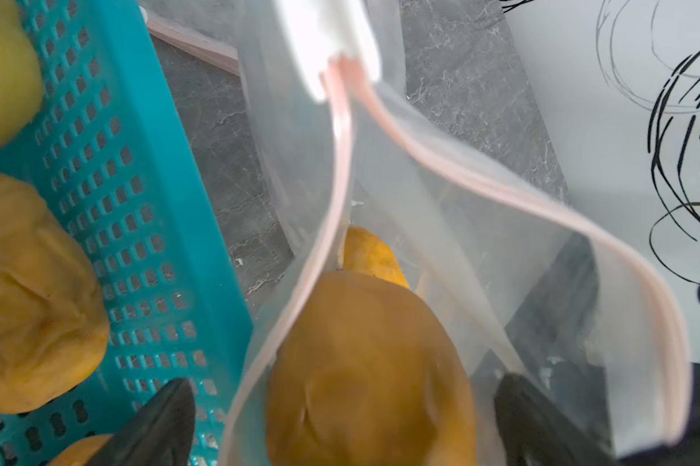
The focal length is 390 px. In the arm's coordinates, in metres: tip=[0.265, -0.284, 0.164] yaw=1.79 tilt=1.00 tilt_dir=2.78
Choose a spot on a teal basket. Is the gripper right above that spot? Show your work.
Teal basket: pixel (103, 157)
Spot straight below the gripper: (343, 398)
Offset right in the picture: about -0.051 m
Offset up in the picture: about 0.072 m
Picture right, in the arm's axes = (cos(yaw), sin(yaw)) = (cos(1.79), sin(1.79)) = (-0.217, 0.976)
Picture up, in the arm's axes = (-sin(yaw), cos(yaw)) = (-0.976, -0.217)
Move = offset right * picture right + offset up * picture up = -0.051 * (-0.217, 0.976) + 0.072 * (-0.976, -0.217) = (-0.059, -0.065) m
Target = tip + move = (0.265, -0.284) + (-0.059, -0.065) = (0.206, -0.349) m
Distance to move = sqrt((-0.059)^2 + (-0.065)^2) = 0.088 m
Lined up (within 0.02 m)? 0.088 >= 0.02, so no
